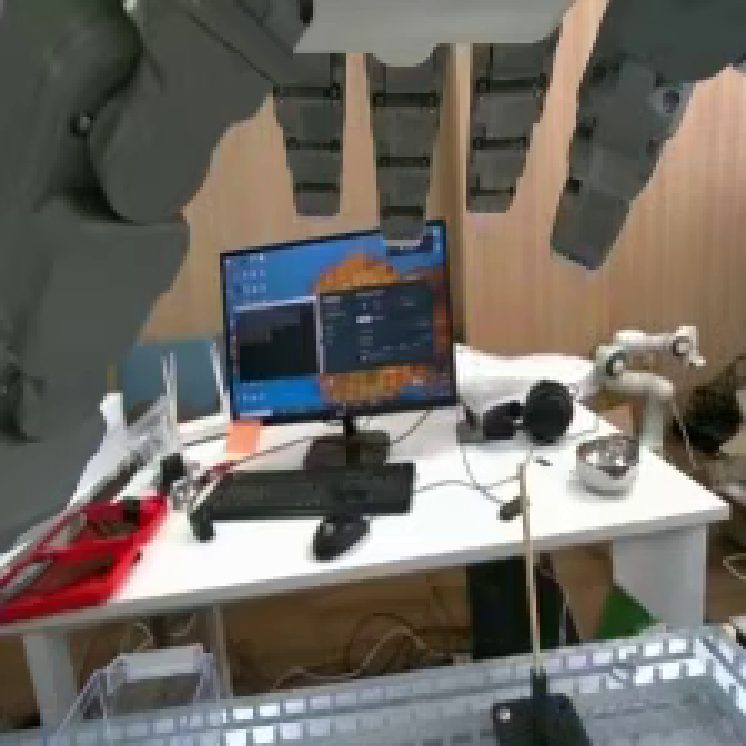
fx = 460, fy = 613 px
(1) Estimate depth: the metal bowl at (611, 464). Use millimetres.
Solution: ~822 mm
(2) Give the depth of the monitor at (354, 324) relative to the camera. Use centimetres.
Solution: ~107.7 cm
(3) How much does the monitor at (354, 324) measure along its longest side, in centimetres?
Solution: ~53.7 cm
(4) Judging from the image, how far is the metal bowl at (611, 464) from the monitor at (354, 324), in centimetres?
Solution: ~58.0 cm
